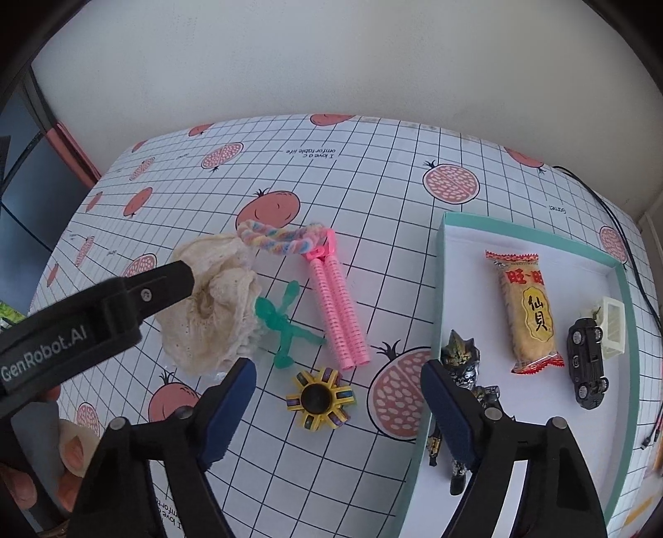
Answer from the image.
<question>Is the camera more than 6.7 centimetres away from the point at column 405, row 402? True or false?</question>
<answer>true</answer>
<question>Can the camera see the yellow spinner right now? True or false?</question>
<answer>true</answer>
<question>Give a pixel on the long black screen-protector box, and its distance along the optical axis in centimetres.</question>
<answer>no long black screen-protector box in this image</answer>
